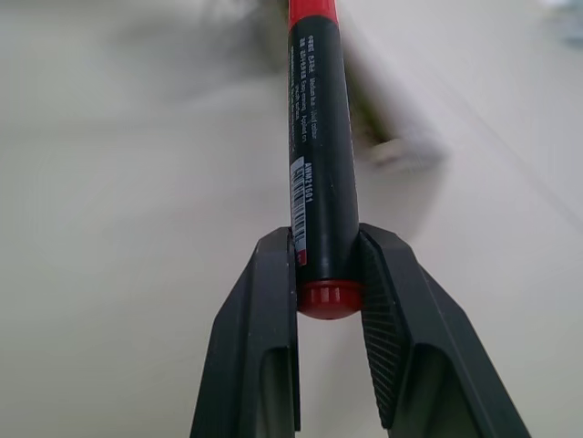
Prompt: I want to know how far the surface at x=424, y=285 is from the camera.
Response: The surface at x=424, y=285 sits about 67 millimetres away.

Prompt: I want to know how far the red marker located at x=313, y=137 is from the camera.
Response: The red marker located at x=313, y=137 sits about 99 millimetres away.

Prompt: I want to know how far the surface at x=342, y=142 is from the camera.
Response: The surface at x=342, y=142 sits about 100 millimetres away.

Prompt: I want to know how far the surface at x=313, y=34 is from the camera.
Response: The surface at x=313, y=34 sits about 114 millimetres away.

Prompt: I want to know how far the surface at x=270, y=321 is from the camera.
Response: The surface at x=270, y=321 sits about 62 millimetres away.

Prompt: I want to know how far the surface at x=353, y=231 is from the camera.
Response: The surface at x=353, y=231 sits about 90 millimetres away.

